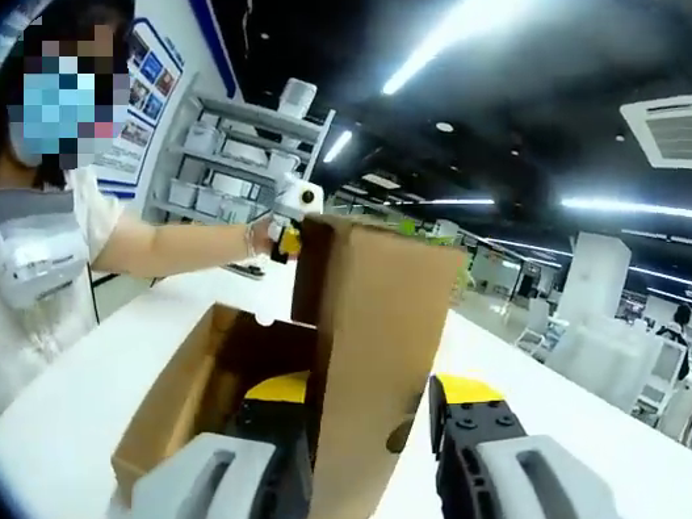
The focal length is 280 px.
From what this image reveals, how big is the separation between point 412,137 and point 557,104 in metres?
2.31

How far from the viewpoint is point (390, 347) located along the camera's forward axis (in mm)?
91

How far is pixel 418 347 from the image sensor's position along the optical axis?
0.306ft

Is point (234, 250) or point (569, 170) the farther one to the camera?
point (569, 170)

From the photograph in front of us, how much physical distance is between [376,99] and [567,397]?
3.53 metres

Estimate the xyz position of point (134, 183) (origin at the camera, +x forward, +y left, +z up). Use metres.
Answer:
(1.827, 1.875, 0.642)

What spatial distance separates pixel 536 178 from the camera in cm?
308.3

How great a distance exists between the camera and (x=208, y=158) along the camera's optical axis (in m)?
2.32

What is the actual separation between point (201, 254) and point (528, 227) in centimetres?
581.3

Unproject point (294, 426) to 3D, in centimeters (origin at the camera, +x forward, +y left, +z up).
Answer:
(7.0, 1.6, -4.9)

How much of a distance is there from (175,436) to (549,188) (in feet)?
14.71

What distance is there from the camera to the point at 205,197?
250.4 cm

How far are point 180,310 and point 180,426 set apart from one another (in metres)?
0.29

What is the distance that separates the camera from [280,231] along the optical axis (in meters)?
0.39

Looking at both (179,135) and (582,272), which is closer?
(179,135)

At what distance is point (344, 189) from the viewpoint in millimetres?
5800

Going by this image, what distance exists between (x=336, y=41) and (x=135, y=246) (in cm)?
280.4

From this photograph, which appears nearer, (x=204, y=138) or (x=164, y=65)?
(x=164, y=65)

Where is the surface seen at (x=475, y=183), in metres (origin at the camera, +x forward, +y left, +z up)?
(4.296, -2.253, 1.324)

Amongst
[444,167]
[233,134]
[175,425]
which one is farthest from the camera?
[444,167]

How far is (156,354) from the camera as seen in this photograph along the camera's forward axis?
0.30 meters

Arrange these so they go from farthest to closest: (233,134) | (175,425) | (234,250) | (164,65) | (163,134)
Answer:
(233,134)
(163,134)
(164,65)
(234,250)
(175,425)

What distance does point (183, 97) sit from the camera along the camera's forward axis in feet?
6.59
